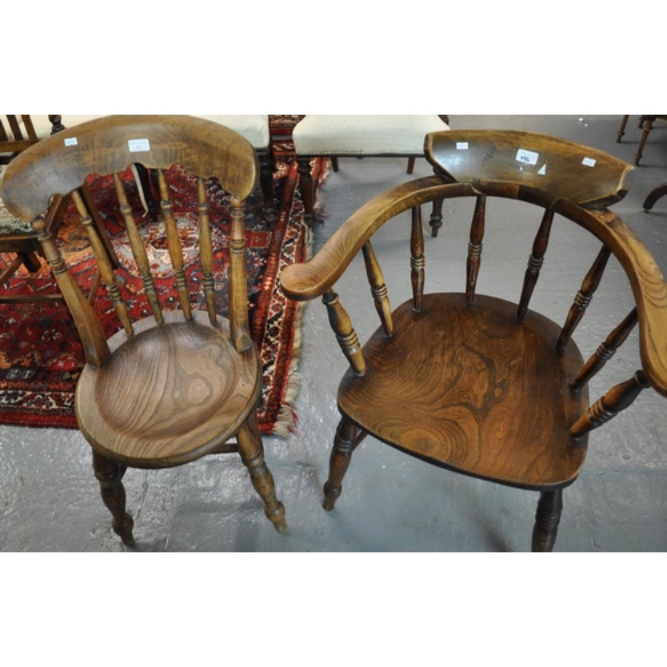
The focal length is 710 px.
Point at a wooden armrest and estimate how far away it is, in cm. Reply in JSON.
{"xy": [355, 238], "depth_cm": 126.5}
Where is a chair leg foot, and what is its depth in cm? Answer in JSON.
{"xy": [260, 472], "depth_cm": 146.8}
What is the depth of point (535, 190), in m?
1.355
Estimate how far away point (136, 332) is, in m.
1.536
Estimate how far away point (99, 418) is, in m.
1.347
